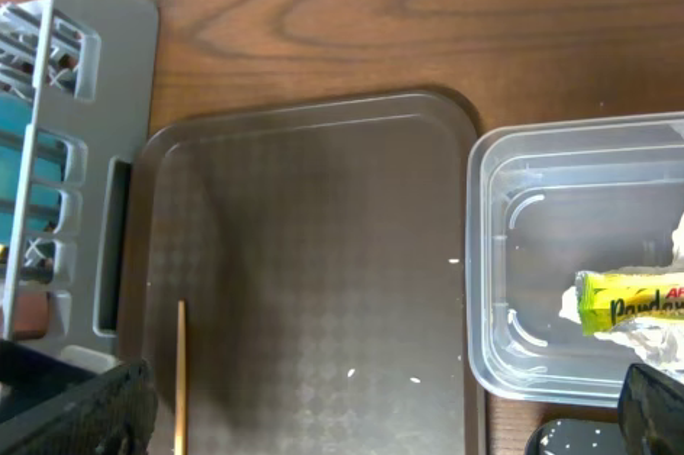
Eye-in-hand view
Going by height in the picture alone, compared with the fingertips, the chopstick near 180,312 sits higher.
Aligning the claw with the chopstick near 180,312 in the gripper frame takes 17.0 centimeters to the left and 15.4 centimeters down.
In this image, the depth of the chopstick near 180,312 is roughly 39.3 centimeters.
